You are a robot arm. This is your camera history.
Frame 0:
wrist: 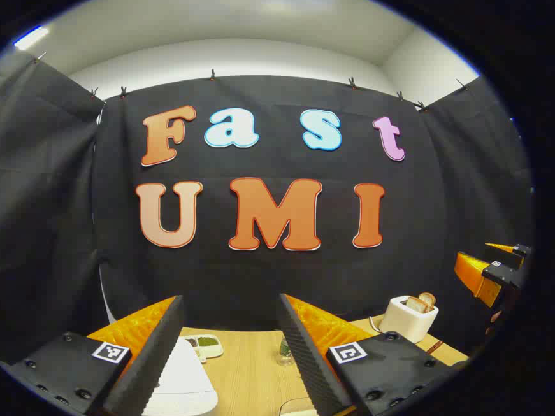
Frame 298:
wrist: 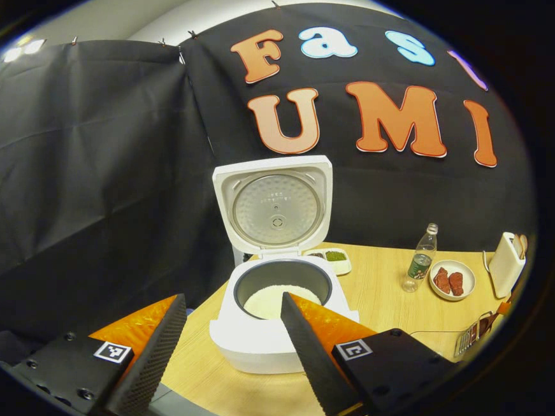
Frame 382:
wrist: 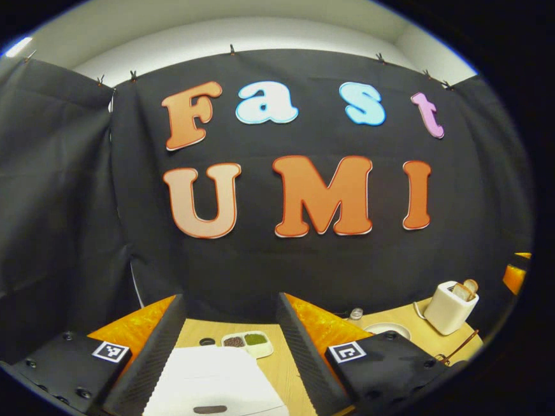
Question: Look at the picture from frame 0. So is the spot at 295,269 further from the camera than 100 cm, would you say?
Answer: No

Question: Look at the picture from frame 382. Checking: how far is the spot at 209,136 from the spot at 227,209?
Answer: 36.1 cm

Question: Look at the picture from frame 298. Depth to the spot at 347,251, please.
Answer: 73.5 cm

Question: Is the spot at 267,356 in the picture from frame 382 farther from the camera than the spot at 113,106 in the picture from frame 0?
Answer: No

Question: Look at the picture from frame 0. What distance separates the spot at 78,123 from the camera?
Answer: 59.8 cm

